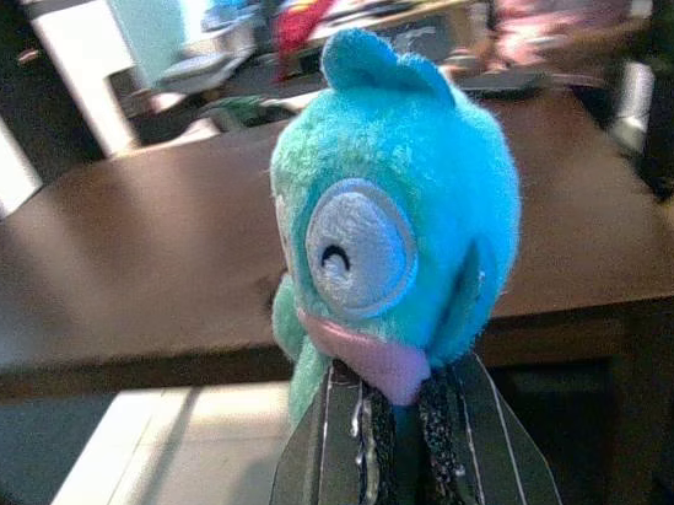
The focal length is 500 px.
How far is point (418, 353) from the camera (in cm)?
7.9
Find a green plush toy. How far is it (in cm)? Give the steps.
Pixel: (395, 178)
Edges: (394, 53), (397, 404)
Span in pixels = sqrt((397 - 394)^2 + (404 - 53)^2) = 351 px
Actual span: about 5.7 cm
Distance = focal length * actual span / span in pixels = 500 * 5.7 / 351 = 8.1 cm
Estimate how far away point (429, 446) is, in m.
0.071
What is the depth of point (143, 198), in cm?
81.4
